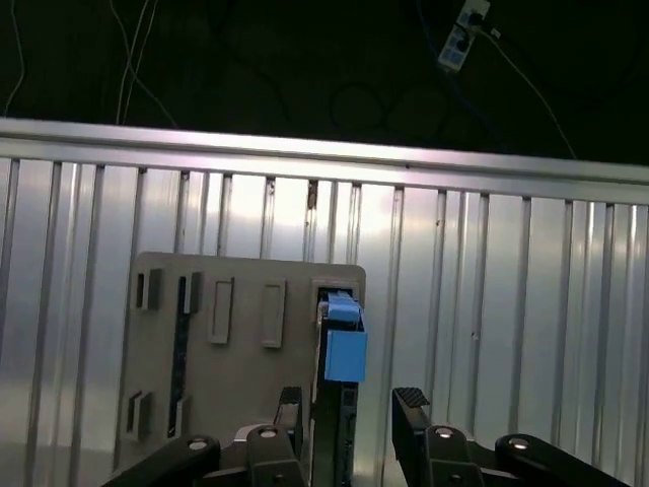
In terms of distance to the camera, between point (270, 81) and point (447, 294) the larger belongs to point (270, 81).
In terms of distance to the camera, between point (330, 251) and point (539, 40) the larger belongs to point (539, 40).
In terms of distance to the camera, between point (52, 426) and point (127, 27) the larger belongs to point (127, 27).
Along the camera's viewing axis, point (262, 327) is 35.2 cm out.
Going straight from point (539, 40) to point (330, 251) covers 126.0 cm.
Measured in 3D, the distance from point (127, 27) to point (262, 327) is 127.7 cm.
